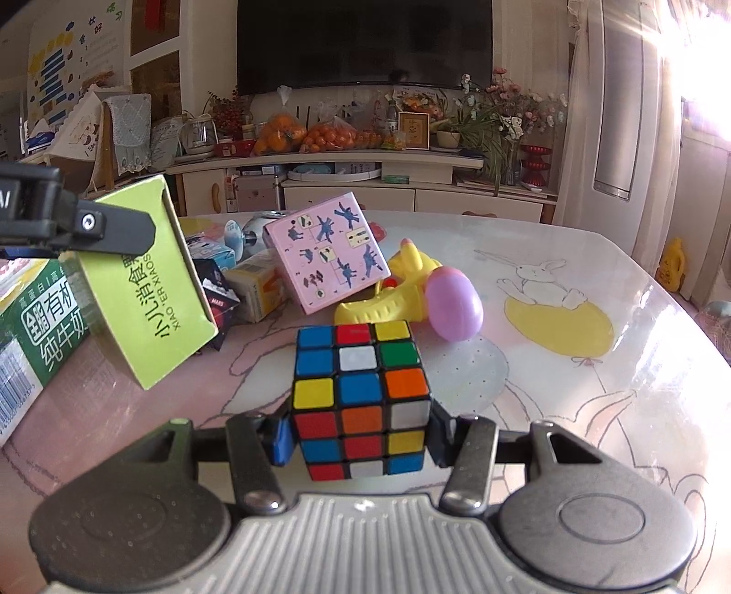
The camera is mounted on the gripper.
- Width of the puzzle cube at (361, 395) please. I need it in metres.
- 0.044 metres
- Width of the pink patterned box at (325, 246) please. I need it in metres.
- 0.067 metres
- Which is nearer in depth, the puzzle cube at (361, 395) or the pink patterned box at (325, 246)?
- the puzzle cube
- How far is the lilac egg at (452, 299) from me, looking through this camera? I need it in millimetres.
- 217 millimetres
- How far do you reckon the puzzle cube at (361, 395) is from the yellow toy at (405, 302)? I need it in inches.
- 5.2 inches
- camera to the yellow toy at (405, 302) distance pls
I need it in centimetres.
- 23.0 centimetres
